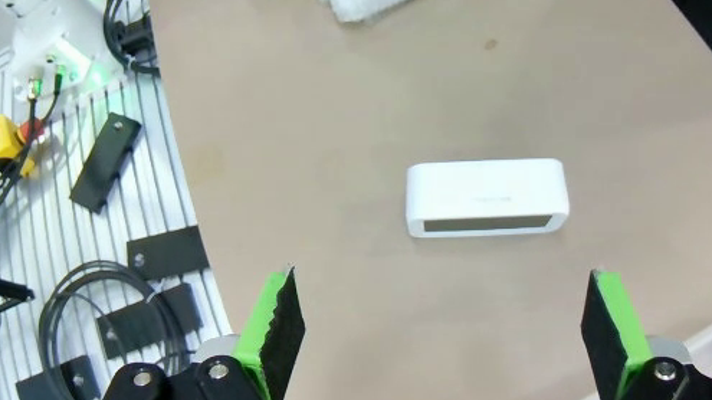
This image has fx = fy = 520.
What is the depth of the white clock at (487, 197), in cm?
42.6
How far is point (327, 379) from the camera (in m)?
0.42
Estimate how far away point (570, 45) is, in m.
0.56
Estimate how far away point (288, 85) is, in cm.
55.3
